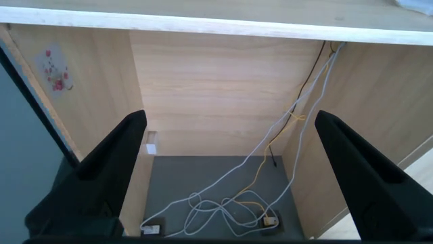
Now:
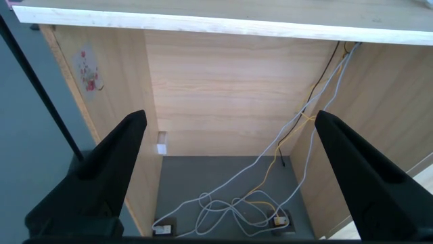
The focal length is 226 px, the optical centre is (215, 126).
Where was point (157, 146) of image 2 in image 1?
[147, 146]
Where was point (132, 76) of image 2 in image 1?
[113, 75]
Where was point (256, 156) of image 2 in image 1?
[245, 156]
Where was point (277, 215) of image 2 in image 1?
[266, 215]
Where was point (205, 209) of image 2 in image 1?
[194, 209]
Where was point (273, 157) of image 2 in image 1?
[263, 157]
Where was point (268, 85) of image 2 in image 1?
[256, 84]
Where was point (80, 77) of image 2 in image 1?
[44, 77]
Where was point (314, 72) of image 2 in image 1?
[301, 72]
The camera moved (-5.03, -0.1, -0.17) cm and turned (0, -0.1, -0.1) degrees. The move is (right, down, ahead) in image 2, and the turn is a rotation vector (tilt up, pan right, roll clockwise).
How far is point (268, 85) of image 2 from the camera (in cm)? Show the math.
In image 1: (256, 84)
Lens distortion: small
Without the rotation = (256, 84) rotated by (0, 0.1, 0.1) degrees = (256, 84)
Shift in x = 256 - 268 = -12 px
Pixels from centre = 256 - 215 = 41 px
Depth = (focal length * move right - pixels from centre * move ahead) / shift = (226 * (-5.03) - 41 * (-0.17)) / (-12) = (-1136.78 - (-6.97)) / (-12) = -1129.81 / (-12) = 94.2 cm
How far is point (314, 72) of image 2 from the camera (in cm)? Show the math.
In image 1: (301, 72)
Lens distortion: small
Without the rotation = (301, 72) rotated by (0, 0.1, 0.1) degrees = (302, 72)
Shift in x = 302 - 314 = -12 px
Pixels from centre = 302 - 215 = 87 px
Depth = (focal length * move right - pixels from centre * move ahead) / shift = (226 * (-5.03) - 87 * (-0.17)) / (-12) = (-1136.78 - (-14.79)) / (-12) = -1121.99 / (-12) = 93.5 cm
